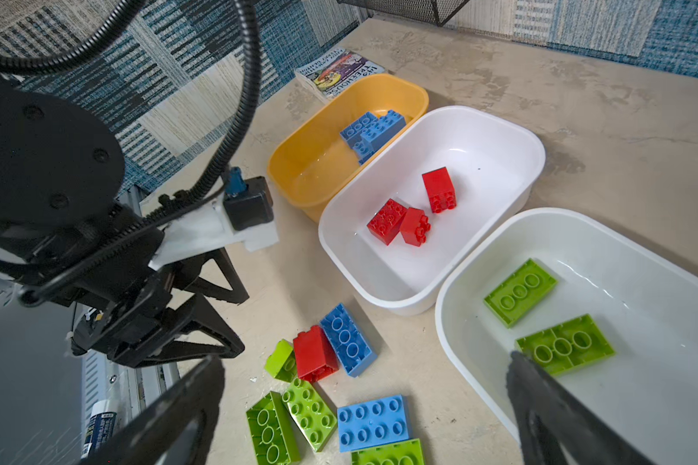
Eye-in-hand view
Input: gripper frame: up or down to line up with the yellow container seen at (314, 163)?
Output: Down.
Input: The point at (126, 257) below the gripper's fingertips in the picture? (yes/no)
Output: No.
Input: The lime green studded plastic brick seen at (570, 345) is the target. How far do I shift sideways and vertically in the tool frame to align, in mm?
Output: Right 169 mm, down 113 mm.
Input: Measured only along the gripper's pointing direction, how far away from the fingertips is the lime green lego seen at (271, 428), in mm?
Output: About 103 mm.
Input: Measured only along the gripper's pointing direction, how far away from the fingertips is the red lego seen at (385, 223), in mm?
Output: About 261 mm.
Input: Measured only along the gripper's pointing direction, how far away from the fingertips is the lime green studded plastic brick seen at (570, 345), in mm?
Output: About 102 mm.
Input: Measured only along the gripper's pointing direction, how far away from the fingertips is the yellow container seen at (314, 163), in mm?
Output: About 423 mm.
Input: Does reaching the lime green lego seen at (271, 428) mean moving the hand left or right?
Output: Left.
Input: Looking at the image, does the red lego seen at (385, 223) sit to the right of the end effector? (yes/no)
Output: Yes.
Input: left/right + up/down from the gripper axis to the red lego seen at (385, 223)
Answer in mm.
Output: Right 29 mm, down 94 mm.
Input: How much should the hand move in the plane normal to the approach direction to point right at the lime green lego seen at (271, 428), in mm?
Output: Left 90 mm, down 219 mm.
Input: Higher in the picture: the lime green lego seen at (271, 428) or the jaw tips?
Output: The jaw tips.
